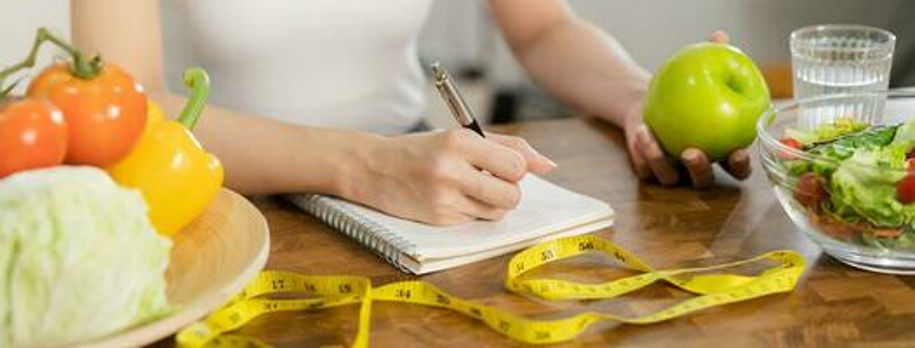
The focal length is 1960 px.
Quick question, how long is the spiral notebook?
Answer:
0.21 m
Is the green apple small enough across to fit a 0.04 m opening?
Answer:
no
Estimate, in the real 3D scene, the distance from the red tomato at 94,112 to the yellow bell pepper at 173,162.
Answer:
0.08 m
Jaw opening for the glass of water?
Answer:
0.09 m
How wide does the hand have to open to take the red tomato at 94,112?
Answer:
0.07 m
